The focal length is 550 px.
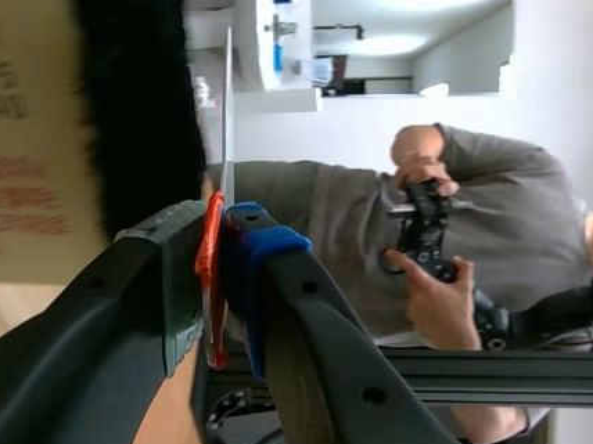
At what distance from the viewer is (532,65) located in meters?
2.279

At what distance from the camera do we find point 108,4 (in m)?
0.111

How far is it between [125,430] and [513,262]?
102.7cm

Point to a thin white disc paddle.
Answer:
[227,98]

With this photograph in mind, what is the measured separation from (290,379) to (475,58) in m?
2.596

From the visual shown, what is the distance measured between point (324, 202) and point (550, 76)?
166.2 cm

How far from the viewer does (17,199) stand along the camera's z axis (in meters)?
0.136

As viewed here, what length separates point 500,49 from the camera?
234.4 centimetres

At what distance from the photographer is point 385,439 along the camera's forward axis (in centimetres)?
5.9

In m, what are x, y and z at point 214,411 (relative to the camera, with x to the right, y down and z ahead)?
(-0.118, 0.271, 0.775)

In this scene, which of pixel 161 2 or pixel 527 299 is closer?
pixel 161 2

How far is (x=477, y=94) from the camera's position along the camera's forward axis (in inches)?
92.47

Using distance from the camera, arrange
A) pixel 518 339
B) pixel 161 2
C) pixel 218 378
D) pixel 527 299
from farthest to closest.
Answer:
pixel 527 299 > pixel 518 339 > pixel 218 378 > pixel 161 2

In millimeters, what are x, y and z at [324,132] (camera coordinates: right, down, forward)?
(122, -395, 2374)

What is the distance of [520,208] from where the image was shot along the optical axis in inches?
40.69

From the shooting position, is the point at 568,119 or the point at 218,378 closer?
the point at 218,378

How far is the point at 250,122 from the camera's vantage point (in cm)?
236.3

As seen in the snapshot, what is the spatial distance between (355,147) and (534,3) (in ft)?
3.066

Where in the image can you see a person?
(441, 238)
